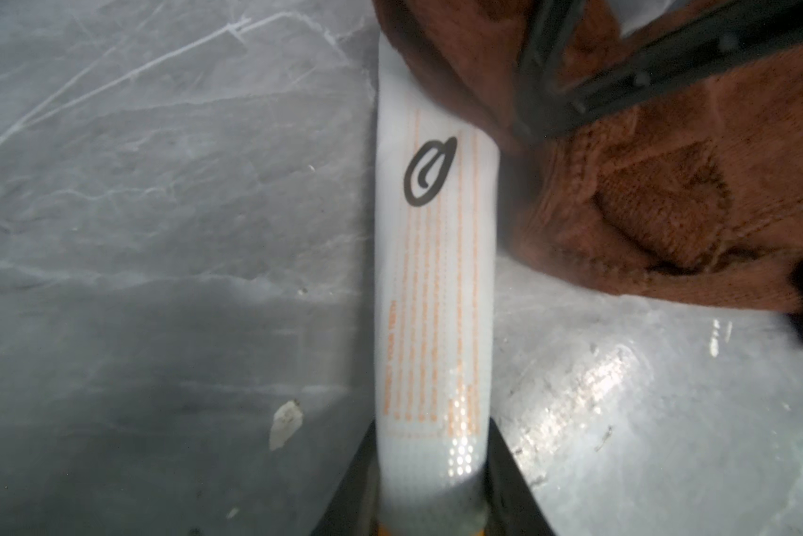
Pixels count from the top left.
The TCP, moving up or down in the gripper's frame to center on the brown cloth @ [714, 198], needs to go 55 mm up.
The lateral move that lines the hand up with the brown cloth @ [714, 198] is 94 mm to the right.
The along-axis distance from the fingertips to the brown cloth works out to 43 mm.
